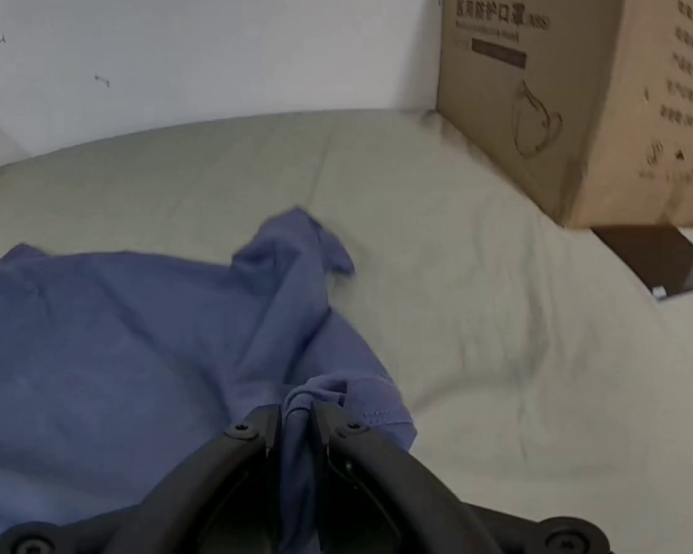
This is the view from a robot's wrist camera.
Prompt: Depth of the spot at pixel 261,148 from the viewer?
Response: 652 millimeters

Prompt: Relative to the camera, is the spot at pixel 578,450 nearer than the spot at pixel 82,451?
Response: no

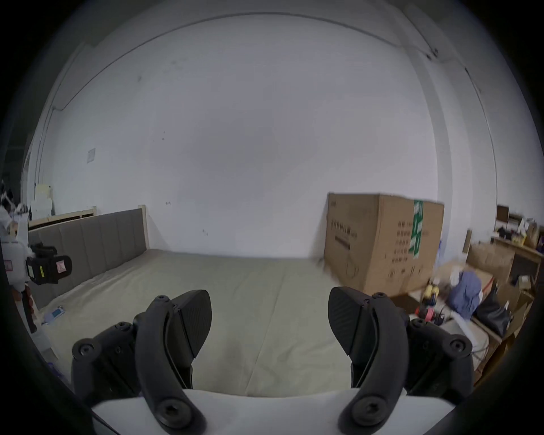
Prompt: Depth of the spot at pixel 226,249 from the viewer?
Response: 1193 millimeters

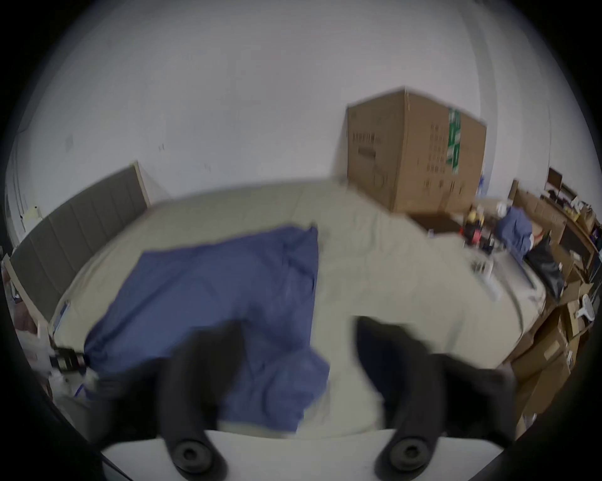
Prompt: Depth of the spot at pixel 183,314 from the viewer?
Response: 307 millimeters

